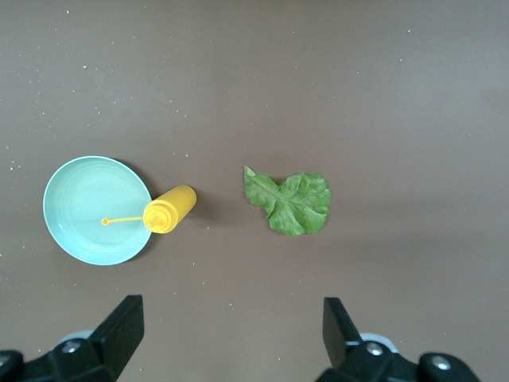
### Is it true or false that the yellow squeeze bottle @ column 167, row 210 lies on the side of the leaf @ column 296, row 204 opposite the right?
true

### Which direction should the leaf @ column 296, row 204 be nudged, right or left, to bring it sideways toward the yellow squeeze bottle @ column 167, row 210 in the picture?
left

